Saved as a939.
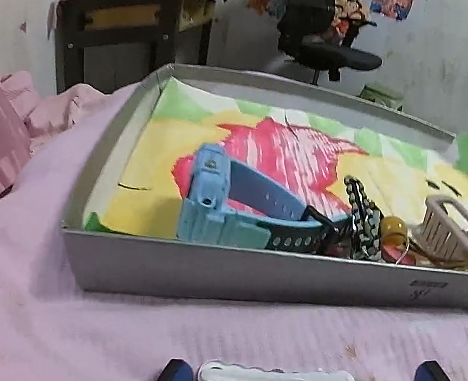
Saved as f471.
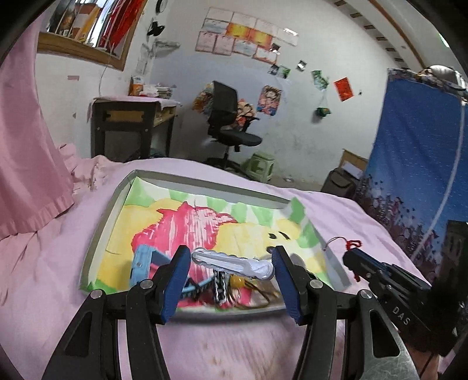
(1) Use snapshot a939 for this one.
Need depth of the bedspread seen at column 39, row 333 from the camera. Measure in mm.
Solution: The camera is 111 mm from the bedspread seen at column 39, row 333.
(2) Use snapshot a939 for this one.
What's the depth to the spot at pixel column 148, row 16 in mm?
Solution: Approximately 846 mm.
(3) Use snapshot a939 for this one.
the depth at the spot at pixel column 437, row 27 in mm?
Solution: Depth: 1762 mm.
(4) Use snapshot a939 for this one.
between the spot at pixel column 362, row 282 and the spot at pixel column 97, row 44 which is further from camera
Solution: Farther: the spot at pixel column 97, row 44
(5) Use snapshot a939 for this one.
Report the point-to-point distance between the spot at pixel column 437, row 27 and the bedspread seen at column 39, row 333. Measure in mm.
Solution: Just about 2460 mm.
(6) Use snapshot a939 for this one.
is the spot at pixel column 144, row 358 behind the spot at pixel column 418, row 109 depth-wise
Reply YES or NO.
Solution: NO
